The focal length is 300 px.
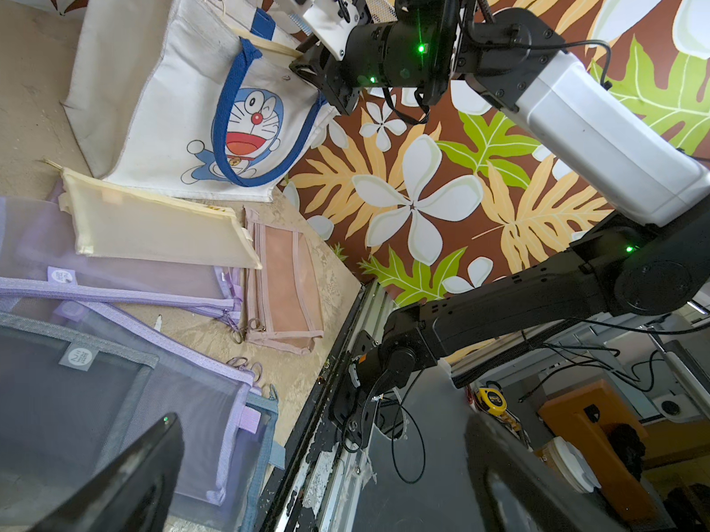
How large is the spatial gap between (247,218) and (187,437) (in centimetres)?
33.3

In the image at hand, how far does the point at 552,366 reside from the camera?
725mm

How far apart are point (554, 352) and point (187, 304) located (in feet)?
2.379

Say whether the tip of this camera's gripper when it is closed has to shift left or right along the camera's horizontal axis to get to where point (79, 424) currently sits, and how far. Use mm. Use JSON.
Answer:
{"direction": "left", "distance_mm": 195}

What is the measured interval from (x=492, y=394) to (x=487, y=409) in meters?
0.040

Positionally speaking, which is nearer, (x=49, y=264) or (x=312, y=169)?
(x=49, y=264)

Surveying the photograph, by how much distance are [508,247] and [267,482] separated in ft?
1.952

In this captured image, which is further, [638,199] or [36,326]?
[638,199]

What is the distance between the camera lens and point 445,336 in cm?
40.4

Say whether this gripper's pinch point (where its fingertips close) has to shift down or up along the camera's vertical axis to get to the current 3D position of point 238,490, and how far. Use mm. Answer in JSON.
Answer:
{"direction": "down", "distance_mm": 138}

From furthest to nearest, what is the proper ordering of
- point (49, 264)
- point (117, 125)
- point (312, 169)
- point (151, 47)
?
point (312, 169)
point (117, 125)
point (151, 47)
point (49, 264)

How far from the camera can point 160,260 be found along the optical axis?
0.311 metres

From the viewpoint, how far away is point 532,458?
0.078 meters

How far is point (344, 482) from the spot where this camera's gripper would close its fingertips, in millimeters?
336

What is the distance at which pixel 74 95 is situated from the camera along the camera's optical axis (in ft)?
1.140

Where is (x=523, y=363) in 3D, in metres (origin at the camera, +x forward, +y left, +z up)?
(0.723, -0.378, -0.208)

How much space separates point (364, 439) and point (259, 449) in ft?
0.581

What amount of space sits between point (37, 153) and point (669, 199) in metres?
0.646

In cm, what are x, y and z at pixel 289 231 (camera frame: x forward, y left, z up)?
(53.4, 12.1, 5.9)

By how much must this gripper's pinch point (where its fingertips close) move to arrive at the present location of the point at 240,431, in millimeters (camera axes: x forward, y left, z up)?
(189, 104, -103)

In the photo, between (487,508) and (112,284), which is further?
(112,284)

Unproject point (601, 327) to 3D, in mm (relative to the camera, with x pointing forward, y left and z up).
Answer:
(644, -481, -113)

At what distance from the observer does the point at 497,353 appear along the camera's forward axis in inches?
28.41

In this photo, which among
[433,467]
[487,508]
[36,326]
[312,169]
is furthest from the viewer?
[312,169]

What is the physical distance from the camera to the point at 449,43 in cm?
28.4

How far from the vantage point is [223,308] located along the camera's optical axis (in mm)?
363

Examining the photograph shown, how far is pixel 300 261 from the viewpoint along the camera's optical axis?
0.518 m
